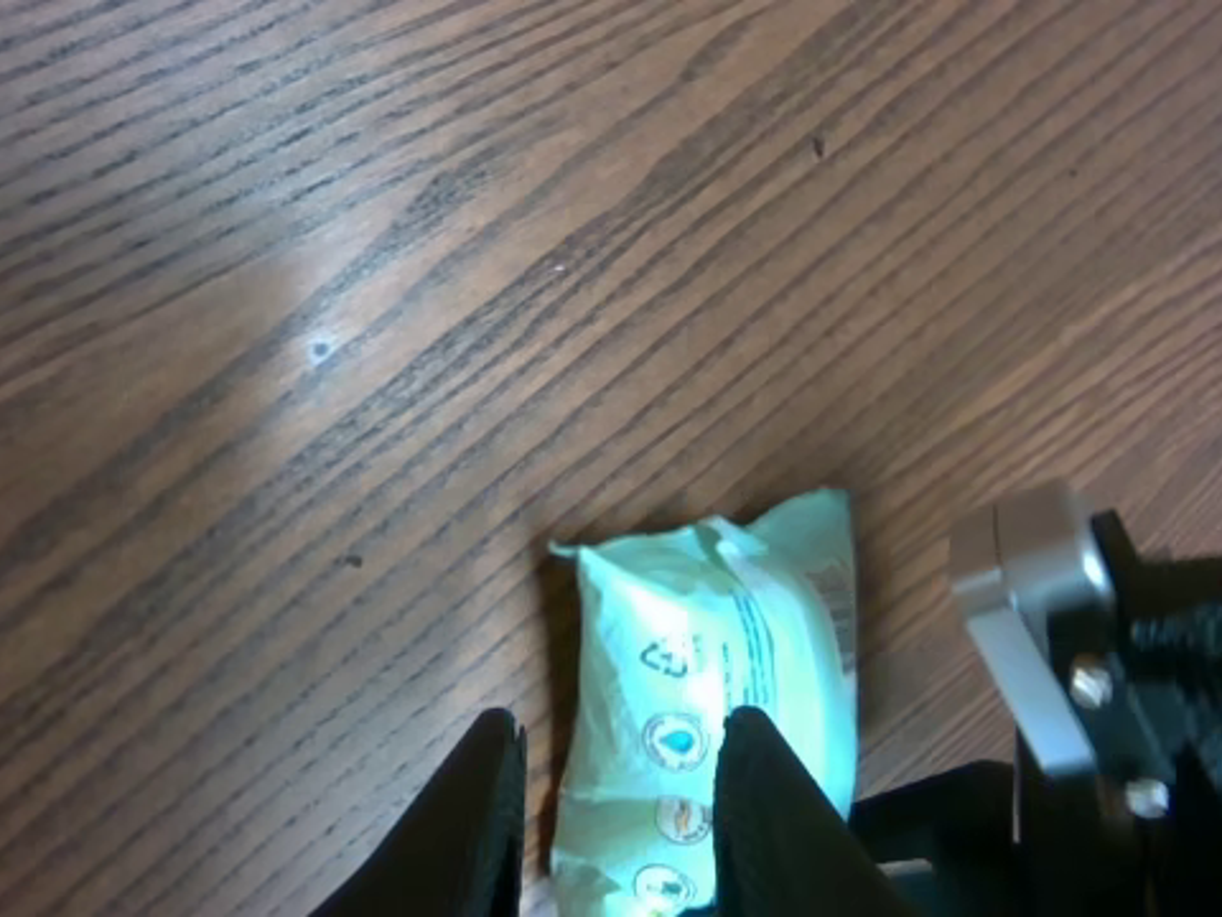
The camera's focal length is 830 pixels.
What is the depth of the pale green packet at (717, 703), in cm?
18.6
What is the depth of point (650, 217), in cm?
18.4
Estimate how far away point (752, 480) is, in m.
0.208
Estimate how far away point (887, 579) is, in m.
0.233
